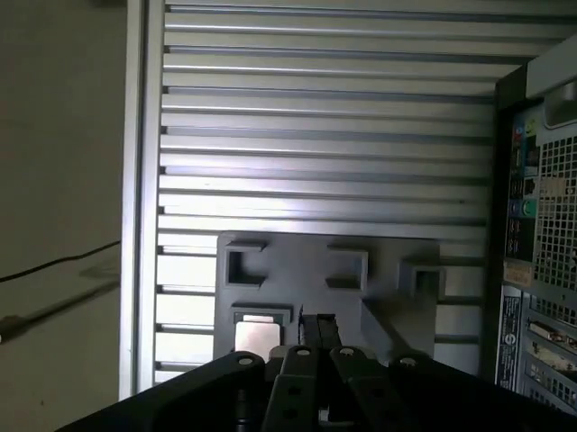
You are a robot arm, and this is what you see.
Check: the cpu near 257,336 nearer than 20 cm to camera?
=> no
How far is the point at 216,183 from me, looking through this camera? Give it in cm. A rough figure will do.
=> roughly 35 cm
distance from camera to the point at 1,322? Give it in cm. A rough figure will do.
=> roughly 118 cm
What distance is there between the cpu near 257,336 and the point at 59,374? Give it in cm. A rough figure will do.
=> roughly 121 cm
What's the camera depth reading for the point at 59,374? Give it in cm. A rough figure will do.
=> roughly 119 cm
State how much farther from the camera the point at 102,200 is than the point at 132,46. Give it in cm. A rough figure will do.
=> roughly 81 cm
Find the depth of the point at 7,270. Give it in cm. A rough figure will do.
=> roughly 118 cm
